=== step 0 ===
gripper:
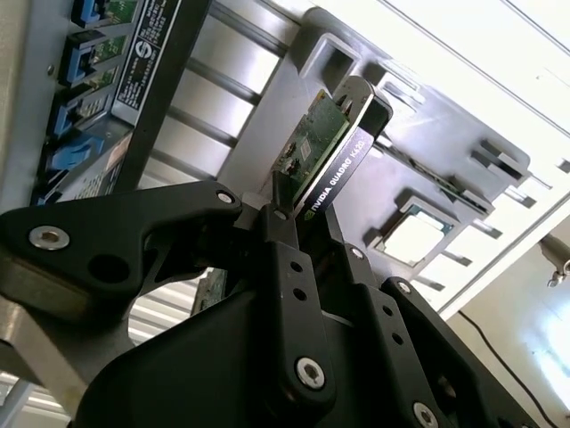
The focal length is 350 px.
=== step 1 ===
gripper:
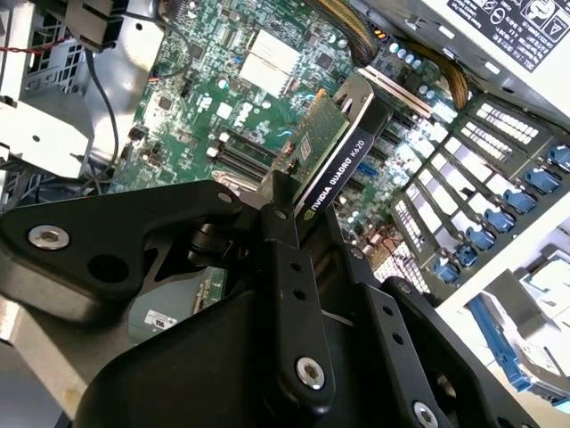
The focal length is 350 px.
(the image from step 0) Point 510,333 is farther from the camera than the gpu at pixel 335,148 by 67.9in.
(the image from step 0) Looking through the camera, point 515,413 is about 3.1in away.
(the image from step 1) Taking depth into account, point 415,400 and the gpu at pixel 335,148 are 3.3in apart.
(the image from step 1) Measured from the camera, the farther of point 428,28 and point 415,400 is point 428,28.
